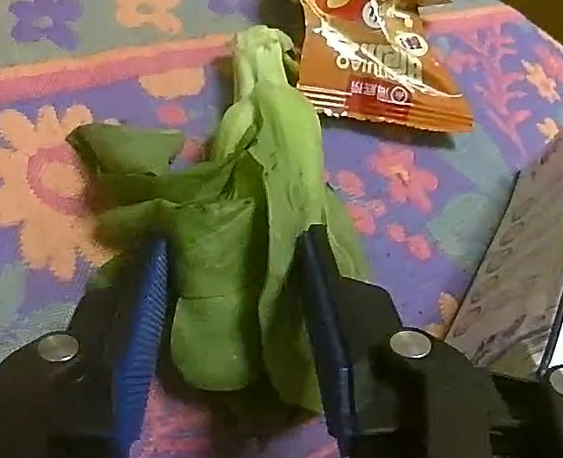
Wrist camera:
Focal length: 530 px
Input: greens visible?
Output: Yes
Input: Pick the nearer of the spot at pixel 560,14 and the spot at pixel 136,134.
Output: The spot at pixel 136,134 is nearer the lens.
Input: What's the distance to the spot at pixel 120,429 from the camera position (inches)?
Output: Depth: 3 inches.
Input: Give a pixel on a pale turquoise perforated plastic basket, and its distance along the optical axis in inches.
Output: The camera can't see the pale turquoise perforated plastic basket from here.
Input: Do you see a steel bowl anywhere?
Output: No
